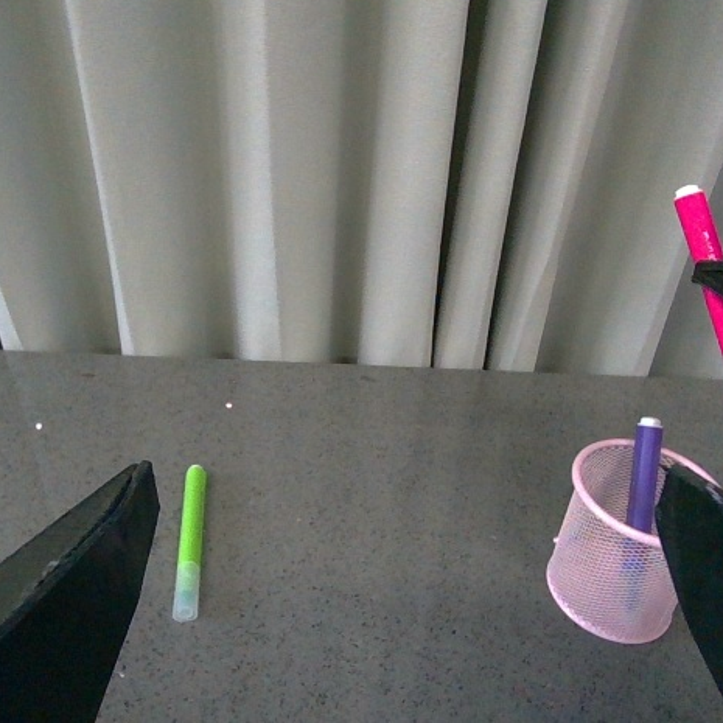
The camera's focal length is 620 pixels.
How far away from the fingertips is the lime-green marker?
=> I estimate 365 millimetres.
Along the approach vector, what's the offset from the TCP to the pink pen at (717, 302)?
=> 197 millimetres or so.
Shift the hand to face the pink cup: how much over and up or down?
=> Move the gripper 146 millimetres to the right and 200 millimetres down.
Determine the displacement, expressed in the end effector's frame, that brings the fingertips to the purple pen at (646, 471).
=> In the end effector's own frame, reaching the purple pen at (646, 471) takes a move of 179 millimetres to the right, 184 millimetres down and 220 millimetres forward.
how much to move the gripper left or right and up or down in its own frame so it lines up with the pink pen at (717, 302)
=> The sideways and vertical offset from the gripper's axis to the pink pen at (717, 302) is 173 millimetres to the right and 57 millimetres down.
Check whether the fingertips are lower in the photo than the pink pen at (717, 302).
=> Yes.
